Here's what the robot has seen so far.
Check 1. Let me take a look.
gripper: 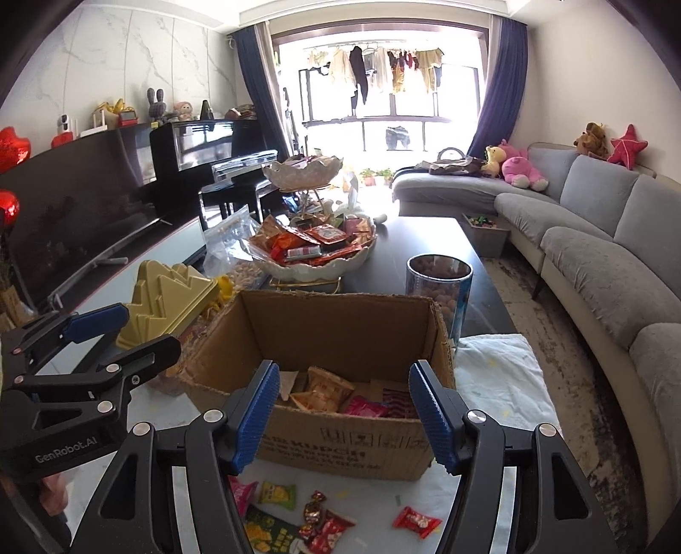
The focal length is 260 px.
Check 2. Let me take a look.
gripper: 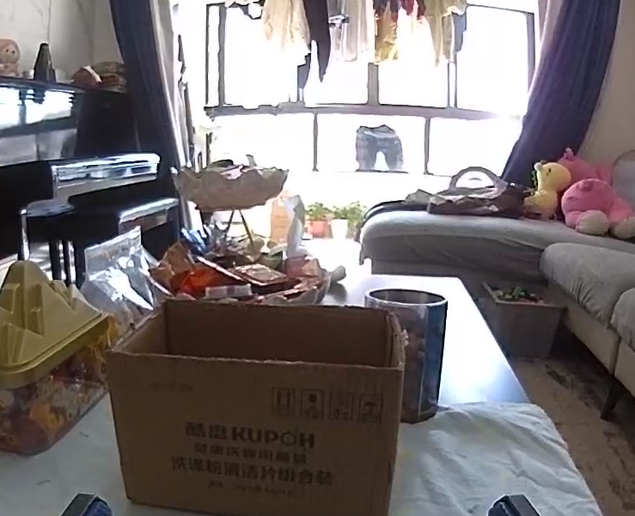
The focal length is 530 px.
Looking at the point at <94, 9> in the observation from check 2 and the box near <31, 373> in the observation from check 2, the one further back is the point at <94, 9> in the observation from check 2.
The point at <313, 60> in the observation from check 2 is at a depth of 3475mm.
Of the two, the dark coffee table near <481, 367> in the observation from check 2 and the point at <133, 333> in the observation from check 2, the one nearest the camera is the point at <133, 333> in the observation from check 2.
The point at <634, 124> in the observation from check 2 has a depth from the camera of 2662mm.
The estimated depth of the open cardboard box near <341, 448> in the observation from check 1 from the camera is 187mm.
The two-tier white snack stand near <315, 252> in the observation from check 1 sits 505mm from the camera.
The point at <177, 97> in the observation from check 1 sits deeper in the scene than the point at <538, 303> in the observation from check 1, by 300mm.
